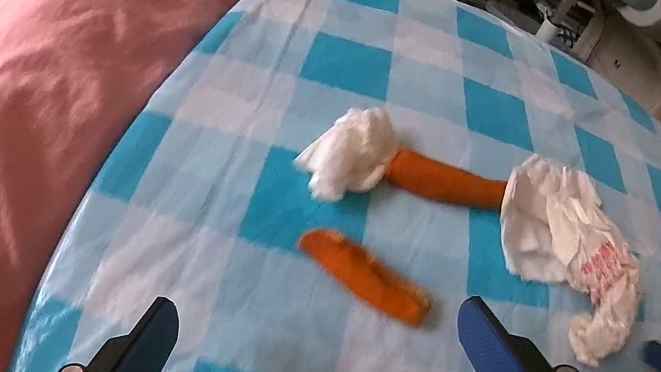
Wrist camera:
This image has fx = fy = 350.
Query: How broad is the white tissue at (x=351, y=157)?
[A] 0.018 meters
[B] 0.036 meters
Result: B
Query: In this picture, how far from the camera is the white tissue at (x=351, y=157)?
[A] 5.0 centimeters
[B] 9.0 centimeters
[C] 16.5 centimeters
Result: C
